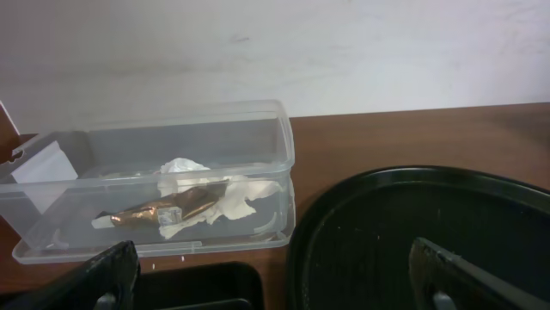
The forward offset of the round black tray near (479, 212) from the gripper's fingertips along the gripper's pointing direction is 20.6 centimetres.
To reach the round black tray, the hand has to go right.
